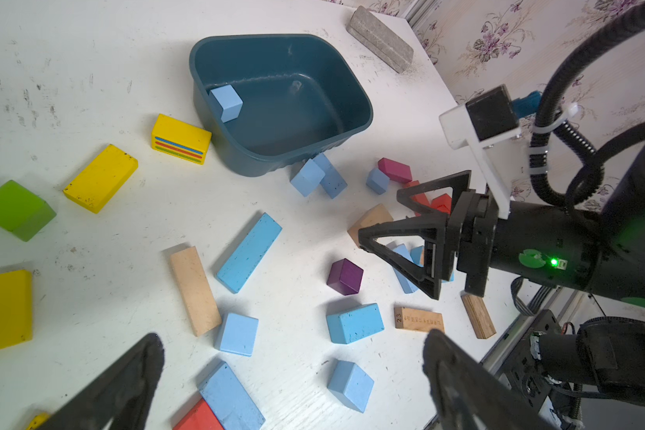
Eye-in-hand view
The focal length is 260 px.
| required lateral move for the block located at 11,207 | left |
| fingertip line-up move for the blue brick located at 233,406 | 2.1 in to the left, 6.6 in down |
| the blue cube located at 235,339 lateral side relative to the gripper | left |
| camera-to-blue brick located at 233,406 distance | 9.0 in |
